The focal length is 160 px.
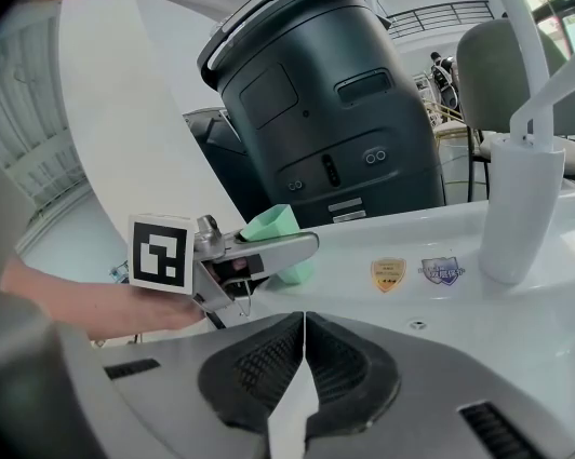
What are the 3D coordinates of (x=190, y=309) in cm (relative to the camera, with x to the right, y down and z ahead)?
(-10.3, 8.3, 15.0)

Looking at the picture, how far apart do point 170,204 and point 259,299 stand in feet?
0.82

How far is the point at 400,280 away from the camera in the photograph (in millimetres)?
141

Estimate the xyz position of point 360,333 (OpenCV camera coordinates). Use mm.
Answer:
(36, 53, 69)

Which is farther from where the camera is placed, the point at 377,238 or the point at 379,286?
the point at 377,238

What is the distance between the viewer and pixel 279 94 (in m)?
0.34

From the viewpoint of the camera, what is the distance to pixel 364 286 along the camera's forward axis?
0.530 ft

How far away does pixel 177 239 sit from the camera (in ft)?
0.40

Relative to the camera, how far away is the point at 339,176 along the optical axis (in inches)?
15.63

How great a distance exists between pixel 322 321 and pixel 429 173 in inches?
17.43

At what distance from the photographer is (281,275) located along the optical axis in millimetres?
220

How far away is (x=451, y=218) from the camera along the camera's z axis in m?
0.13

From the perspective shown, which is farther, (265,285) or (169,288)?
(265,285)

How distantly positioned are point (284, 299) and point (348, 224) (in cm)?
13.5

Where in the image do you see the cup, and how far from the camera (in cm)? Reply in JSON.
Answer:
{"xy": [277, 223], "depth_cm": 16.7}

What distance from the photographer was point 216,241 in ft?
0.55

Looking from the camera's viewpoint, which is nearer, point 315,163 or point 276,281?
point 276,281

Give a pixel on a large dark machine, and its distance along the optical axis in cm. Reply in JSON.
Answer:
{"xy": [325, 93], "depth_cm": 29.8}

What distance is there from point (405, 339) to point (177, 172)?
413 mm
